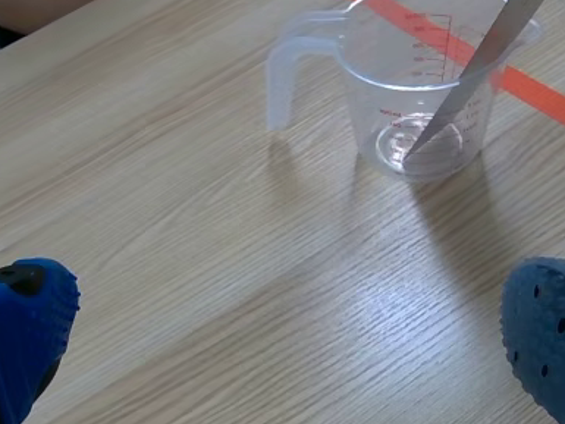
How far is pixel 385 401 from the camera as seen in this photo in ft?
0.907

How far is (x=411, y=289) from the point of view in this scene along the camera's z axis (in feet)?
1.026

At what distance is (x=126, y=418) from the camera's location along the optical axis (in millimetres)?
290

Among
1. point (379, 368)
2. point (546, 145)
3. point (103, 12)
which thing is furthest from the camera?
point (103, 12)

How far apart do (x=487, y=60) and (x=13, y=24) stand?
59.4cm

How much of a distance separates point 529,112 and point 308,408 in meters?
0.237

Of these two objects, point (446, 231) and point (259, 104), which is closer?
point (446, 231)

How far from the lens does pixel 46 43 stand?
0.541 meters

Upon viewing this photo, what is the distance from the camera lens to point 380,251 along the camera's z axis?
1.090ft

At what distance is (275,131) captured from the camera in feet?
1.349

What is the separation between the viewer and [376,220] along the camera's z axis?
34.6cm

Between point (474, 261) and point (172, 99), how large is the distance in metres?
0.260

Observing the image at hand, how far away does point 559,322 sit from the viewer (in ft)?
0.314

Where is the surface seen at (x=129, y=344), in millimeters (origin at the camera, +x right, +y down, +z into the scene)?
(-87, 75, 318)

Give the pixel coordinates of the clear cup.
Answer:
(424, 74)

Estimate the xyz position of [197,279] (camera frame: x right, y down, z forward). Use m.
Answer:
(-0.051, 0.040, 0.339)

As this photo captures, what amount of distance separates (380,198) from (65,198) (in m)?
0.218

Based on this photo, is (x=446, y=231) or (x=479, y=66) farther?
(x=446, y=231)
